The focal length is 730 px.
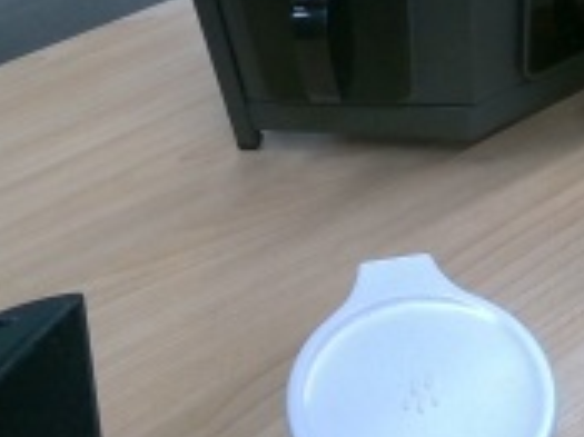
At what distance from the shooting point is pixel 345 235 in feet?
1.51

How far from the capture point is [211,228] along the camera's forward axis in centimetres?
48.2

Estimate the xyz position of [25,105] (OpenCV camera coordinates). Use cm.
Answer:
(-21.7, -9.2, 62.5)

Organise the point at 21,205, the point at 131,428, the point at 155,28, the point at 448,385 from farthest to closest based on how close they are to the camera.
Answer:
the point at 155,28 → the point at 21,205 → the point at 131,428 → the point at 448,385

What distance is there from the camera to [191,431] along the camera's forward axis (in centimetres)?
37.1

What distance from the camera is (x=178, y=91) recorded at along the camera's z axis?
60.9 cm

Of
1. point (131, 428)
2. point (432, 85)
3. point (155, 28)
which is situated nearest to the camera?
point (131, 428)

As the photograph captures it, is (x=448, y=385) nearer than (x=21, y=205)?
Yes

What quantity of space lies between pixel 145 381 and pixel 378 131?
0.22m

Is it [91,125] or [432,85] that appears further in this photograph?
[91,125]

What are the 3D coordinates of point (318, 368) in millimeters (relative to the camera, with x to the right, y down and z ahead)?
(8, 45, 213)

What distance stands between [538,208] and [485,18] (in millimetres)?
126

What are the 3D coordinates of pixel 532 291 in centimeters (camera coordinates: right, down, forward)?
(13.8, 4.2, 40.5)

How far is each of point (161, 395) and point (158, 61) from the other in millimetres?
348

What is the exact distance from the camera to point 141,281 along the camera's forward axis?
0.46 metres

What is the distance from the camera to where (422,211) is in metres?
0.47

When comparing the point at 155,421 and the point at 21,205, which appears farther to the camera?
the point at 21,205

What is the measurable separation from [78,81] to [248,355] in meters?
0.34

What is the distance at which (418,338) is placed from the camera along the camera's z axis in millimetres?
214

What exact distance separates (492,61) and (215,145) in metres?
0.22

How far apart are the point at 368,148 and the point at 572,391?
0.765 ft

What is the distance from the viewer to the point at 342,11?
40.7cm

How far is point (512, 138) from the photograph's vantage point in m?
0.51
